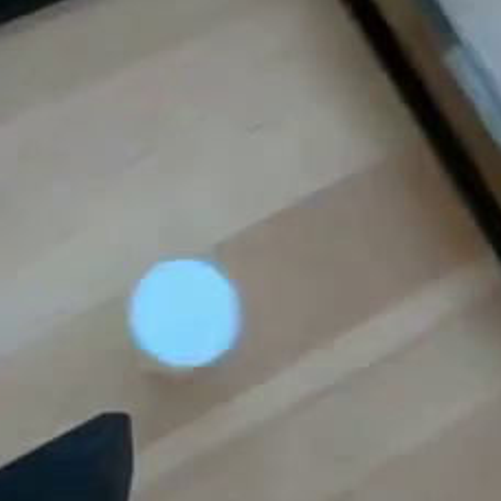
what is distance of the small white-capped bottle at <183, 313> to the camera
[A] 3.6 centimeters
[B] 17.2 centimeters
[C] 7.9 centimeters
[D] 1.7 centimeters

[B] 17.2 centimeters

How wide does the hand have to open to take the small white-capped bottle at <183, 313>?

2.7 centimeters

